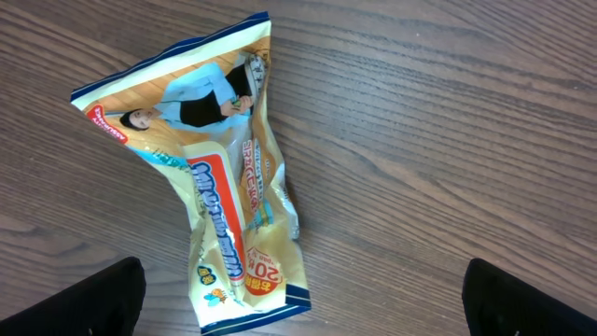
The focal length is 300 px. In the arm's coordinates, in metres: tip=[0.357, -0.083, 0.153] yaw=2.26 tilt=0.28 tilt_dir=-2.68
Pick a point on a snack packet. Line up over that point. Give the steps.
Snack packet: pixel (219, 178)
Where the gripper would land: (285, 175)
Offset right in the picture ≈ -0.039 m
Offset up in the picture ≈ 0.014 m
Picture right, in the arm's axes = (cos(yaw), sin(yaw)) = (cos(2.26), sin(2.26)) = (-0.636, 0.772)
Picture up, in the arm's axes = (-sin(yaw), cos(yaw)) = (-0.772, -0.636)
Move = offset right · picture right + offset up · picture up = -0.039 · (-0.636, 0.772) + 0.014 · (-0.772, -0.636) = (0.014, -0.039) m
Target = tip + move = (0.357, -0.083) + (0.014, -0.039) = (0.371, -0.122) m
Length of the move = √(0.014² + (-0.039)²) = 0.041 m
Already lined up (within 0.02 m)? 0.041 ≥ 0.02, so no
